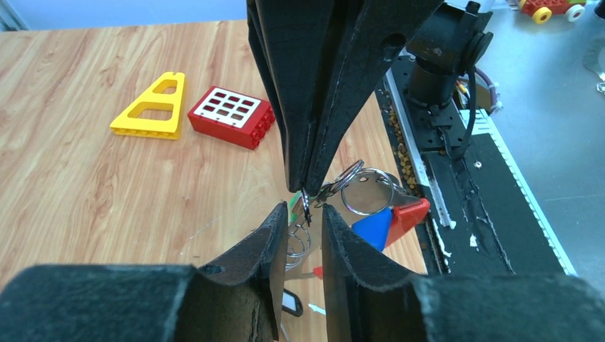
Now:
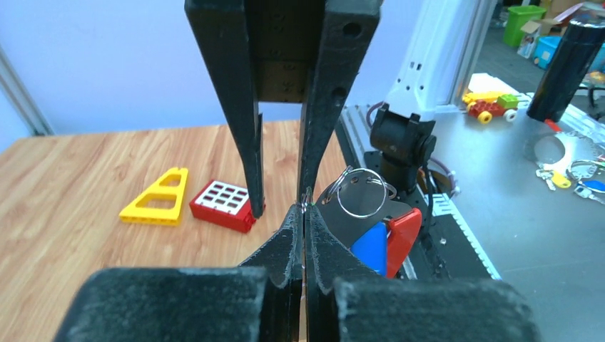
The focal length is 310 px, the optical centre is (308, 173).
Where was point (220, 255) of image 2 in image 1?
[226, 173]
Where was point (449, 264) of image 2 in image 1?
[483, 191]
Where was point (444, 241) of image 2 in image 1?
[479, 164]
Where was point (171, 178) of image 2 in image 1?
[166, 84]
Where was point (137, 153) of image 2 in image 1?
[125, 54]
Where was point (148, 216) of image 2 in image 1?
[143, 128]
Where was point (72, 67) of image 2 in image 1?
out of view
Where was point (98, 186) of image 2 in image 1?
[84, 92]
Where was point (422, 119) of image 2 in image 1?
[481, 9]
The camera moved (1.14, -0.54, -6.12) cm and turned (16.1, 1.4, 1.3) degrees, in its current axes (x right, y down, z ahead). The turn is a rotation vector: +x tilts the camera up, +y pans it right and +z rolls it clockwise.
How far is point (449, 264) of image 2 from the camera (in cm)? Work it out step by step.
Same point in image 1: (483, 191)
Lens distortion: small
With the camera's turn undone = (483, 191) rotated by (-16.1, -1.4, -1.3) degrees = (484, 277)
Parallax in x = 484 − 449 = 35 px
Pixels from centre = 484 − 308 = 176 px
Depth = (focal length × move right − pixels from centre × move ahead) ÷ parallax = (310 × 1.14 − 176 × (-6.12)) ÷ 35 = (353.4 − (-1077.12)) ÷ 35 = 1430.52 ÷ 35 = 40.9 cm
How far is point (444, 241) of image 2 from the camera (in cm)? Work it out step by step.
Same point in image 1: (479, 164)
Lens distortion: small
With the camera's turn undone = (479, 164) rotated by (-16.1, -1.4, -1.3) degrees = (475, 248)
Parallax in x = 475 − 444 = 31 px
Pixels from centre = 475 − 308 = 167 px
Depth = (focal length × move right − pixels from centre × move ahead) ÷ parallax = (310 × 1.14 − 167 × (-6.12)) ÷ 31 = (353.4 − (-1022.04)) ÷ 31 = 1375.44 ÷ 31 = 44.4 cm
